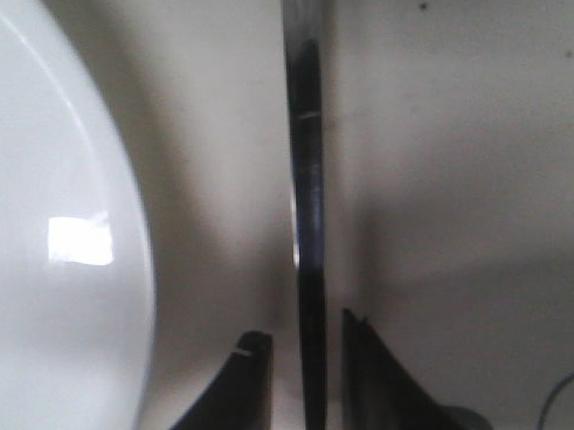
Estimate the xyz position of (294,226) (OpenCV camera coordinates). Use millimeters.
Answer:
(2, 2, 128)

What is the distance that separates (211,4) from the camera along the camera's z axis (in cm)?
12.1

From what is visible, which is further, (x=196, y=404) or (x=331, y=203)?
(x=331, y=203)

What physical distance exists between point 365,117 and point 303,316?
0.05 meters

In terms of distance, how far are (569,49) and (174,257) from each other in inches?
3.77

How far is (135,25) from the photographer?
0.12m

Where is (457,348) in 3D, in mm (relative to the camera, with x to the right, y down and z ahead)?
(39, 31, 132)

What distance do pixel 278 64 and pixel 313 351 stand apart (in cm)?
6.4

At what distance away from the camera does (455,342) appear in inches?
5.20

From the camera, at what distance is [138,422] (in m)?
0.14

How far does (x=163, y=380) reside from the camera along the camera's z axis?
0.454 feet

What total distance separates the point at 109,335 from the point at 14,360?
1.12 inches

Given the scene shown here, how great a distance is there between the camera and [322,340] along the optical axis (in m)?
0.13

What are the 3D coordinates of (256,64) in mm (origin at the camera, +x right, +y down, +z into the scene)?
(-6, -32, 123)

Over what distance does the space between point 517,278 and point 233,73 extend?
0.254ft

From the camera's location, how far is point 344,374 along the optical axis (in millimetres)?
131

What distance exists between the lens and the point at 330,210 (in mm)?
128

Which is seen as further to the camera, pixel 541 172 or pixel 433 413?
pixel 541 172

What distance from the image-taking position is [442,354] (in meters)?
0.13

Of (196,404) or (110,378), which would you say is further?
(110,378)
